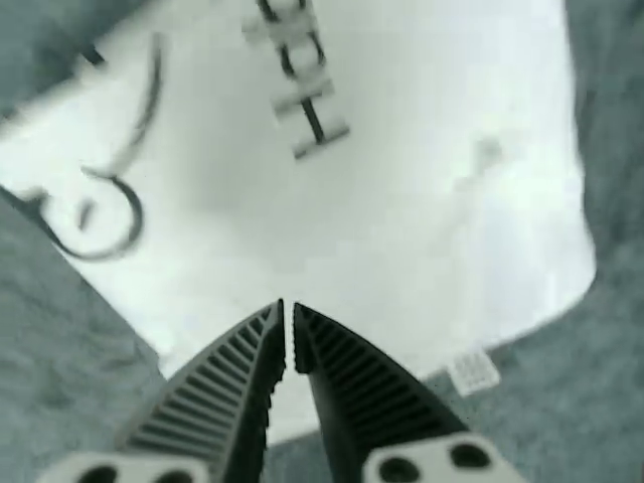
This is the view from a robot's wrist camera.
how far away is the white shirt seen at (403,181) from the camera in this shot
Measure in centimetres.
~17.0 centimetres.

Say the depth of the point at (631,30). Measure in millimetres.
~155 millimetres.

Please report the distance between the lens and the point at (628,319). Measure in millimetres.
~188 millimetres.

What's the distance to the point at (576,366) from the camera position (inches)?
~7.7 inches.

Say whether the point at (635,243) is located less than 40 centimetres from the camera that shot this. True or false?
True.

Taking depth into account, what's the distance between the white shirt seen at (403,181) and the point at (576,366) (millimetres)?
~113 millimetres.

